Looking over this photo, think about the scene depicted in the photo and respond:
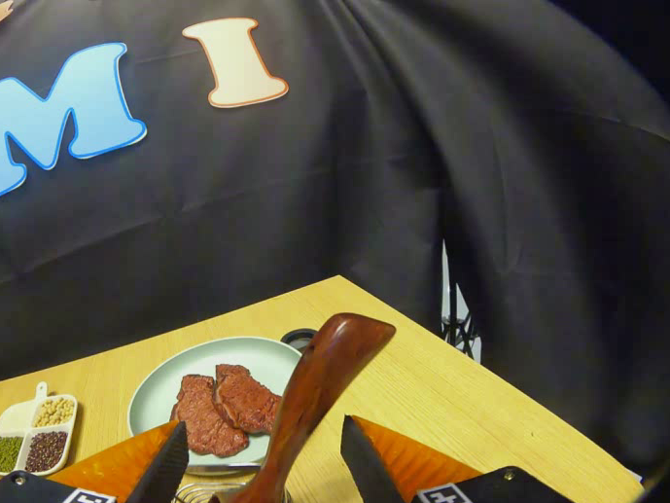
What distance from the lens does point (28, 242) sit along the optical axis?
0.340m

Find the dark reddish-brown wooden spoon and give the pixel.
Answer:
(289, 443)

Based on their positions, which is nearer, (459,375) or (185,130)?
(459,375)

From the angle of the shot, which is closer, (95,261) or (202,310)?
(95,261)

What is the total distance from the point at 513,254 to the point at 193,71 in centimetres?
70.9

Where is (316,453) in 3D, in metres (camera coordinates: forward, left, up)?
(0.202, 0.005, -0.183)

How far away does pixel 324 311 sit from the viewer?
1.402ft

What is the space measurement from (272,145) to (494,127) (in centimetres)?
43.7

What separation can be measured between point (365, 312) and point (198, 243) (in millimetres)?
315

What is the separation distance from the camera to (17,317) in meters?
0.328

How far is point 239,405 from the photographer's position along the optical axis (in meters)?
0.235

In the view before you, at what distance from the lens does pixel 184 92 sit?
0.458 meters

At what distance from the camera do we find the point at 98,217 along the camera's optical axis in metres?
0.413

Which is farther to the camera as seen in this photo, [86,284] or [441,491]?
[86,284]

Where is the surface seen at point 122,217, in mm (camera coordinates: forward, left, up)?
(436, 352, 79)

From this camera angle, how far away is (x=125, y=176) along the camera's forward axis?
43.0 centimetres

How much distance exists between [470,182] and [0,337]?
3.173 feet

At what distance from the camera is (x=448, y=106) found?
545 millimetres
